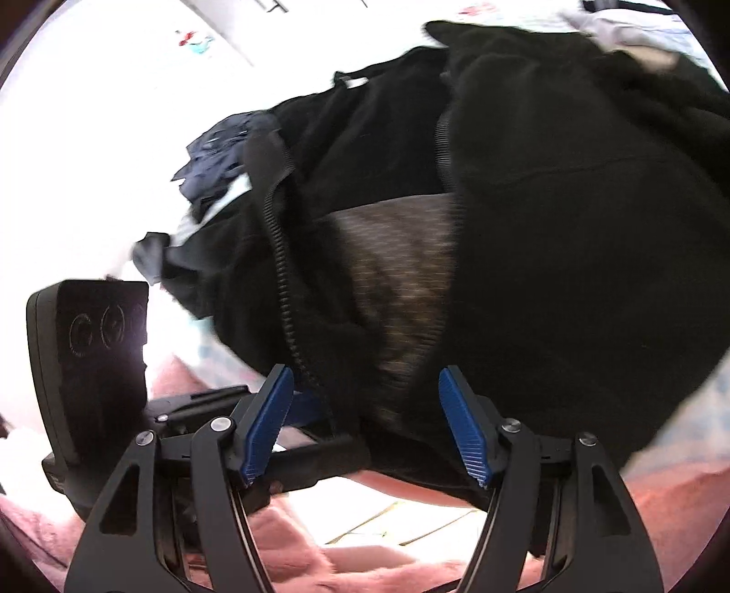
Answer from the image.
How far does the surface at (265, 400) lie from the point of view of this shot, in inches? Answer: That's 3.6 in.
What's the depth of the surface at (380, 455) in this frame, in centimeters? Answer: It's roughly 18.2 cm from the lens.
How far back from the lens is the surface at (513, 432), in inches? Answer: 2.7 in, roughly.
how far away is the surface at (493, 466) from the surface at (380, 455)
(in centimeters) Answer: roughly 13.7 cm
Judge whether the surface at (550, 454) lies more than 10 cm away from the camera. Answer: no
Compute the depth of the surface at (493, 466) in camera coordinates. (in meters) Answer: Approximately 0.063 m.
